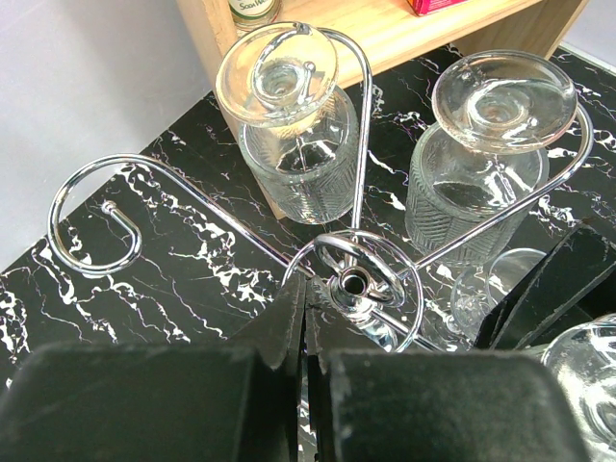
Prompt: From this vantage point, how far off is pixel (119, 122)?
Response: 19.9 in

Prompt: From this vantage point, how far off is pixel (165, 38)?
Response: 18.8 in

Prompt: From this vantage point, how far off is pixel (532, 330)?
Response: 7.1 in

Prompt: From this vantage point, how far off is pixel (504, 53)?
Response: 6.4 in

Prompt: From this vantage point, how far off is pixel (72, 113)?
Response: 17.5 in

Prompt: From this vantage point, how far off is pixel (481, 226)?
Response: 6.6 in

